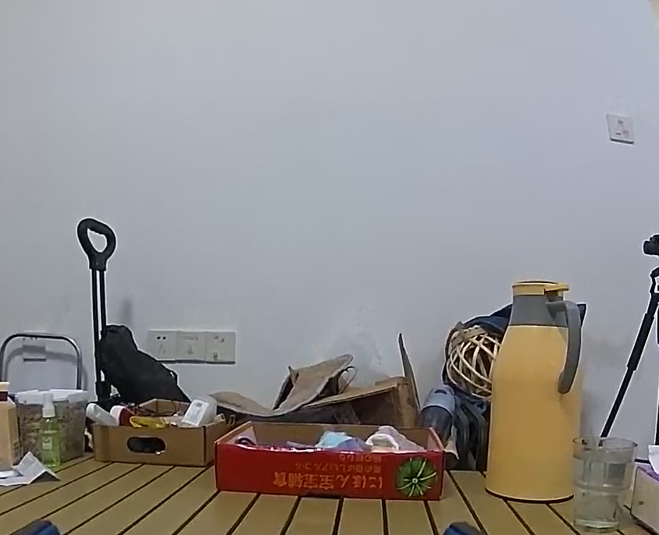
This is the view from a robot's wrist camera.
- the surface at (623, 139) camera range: 162 cm
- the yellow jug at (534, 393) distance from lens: 76 cm
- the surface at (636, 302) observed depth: 155 cm
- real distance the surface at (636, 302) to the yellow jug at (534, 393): 101 cm
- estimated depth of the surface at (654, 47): 167 cm
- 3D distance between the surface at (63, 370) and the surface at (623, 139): 186 cm
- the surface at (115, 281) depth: 163 cm
